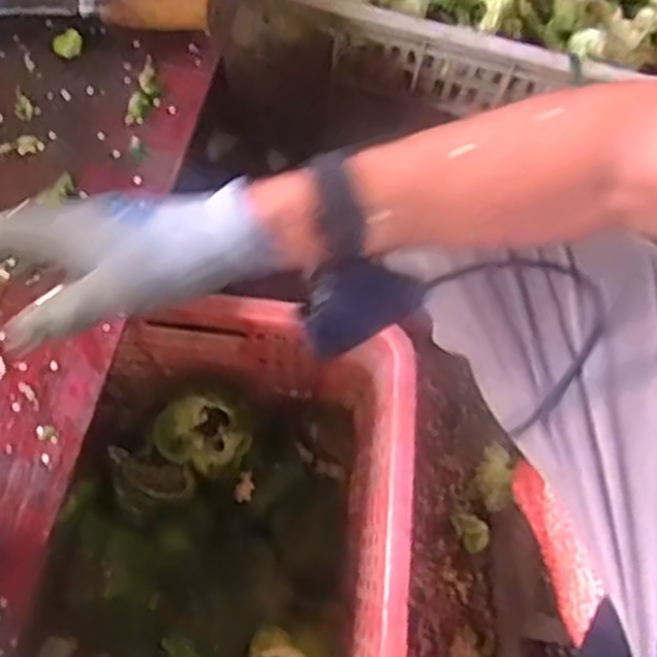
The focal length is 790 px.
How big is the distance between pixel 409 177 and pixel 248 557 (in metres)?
0.443

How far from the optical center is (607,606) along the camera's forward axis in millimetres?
528

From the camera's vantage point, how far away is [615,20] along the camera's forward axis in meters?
0.837

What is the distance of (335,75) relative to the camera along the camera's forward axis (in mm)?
822

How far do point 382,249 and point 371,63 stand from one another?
43.3cm

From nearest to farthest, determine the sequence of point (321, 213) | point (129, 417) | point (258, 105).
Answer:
1. point (321, 213)
2. point (129, 417)
3. point (258, 105)

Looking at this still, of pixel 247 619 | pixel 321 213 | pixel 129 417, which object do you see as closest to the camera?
pixel 321 213

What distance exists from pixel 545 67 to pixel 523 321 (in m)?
0.311

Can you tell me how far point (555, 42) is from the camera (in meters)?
0.793

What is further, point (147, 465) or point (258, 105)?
point (258, 105)

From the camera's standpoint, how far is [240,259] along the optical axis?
40.5cm

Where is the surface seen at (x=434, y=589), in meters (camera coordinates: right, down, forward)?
(0.104, 0.262, 0.842)

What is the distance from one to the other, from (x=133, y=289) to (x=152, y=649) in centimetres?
40.5

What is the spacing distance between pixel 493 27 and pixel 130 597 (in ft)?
1.999

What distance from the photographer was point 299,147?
3.049 ft

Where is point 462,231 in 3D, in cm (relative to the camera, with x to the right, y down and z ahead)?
(7.1, -5.3, 43.0)

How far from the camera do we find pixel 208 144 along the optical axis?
3.055ft

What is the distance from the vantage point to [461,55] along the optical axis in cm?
72.3

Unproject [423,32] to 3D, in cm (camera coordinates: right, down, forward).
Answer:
(8.5, -26.9, 71.0)

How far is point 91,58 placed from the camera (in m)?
0.596

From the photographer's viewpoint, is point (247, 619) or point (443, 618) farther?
point (443, 618)

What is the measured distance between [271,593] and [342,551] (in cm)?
7.8
